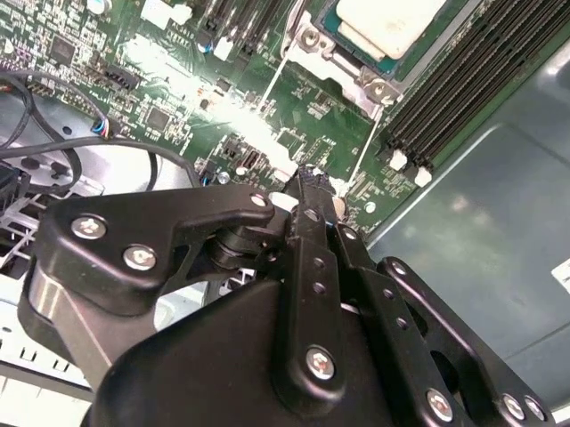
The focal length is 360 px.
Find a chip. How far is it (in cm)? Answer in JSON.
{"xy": [62, 51], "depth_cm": 18.8}
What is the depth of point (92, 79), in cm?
19.6
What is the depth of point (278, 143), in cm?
21.8
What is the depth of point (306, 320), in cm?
7.0
